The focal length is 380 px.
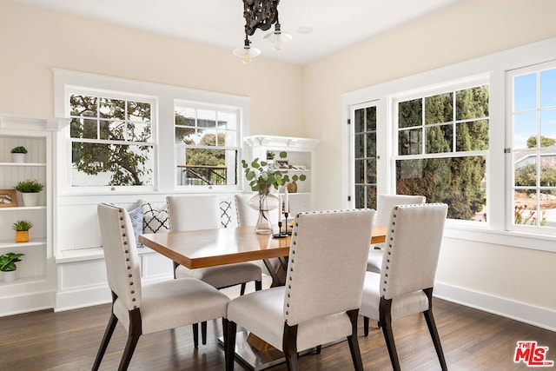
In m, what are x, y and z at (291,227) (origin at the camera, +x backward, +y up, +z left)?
(-2.81, -0.31, -0.10)

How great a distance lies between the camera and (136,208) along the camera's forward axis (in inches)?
157

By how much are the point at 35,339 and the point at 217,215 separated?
1.60m

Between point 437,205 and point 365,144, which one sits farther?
point 365,144

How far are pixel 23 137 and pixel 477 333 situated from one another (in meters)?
4.21

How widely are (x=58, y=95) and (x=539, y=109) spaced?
433cm

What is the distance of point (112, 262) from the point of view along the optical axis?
2.08 m

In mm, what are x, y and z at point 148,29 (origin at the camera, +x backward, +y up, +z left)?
(-4121, 1696, 1409)

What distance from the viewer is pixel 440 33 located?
12.2ft

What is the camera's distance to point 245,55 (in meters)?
2.80

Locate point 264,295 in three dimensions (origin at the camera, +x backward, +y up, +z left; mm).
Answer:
(-2094, -608, 74)

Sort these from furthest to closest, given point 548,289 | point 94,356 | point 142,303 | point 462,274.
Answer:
point 462,274, point 548,289, point 94,356, point 142,303

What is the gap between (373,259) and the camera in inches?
123

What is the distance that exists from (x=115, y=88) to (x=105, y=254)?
2.38 meters

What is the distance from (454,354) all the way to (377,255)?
94cm

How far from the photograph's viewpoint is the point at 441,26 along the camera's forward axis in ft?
12.1

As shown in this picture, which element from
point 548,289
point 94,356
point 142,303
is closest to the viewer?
point 142,303

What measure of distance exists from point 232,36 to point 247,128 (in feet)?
3.74

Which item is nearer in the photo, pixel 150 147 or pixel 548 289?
pixel 548 289

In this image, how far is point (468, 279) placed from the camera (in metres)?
3.52

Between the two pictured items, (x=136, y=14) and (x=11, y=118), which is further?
(x=136, y=14)

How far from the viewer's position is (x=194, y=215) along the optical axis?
3178 mm

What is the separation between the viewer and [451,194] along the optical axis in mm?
3795
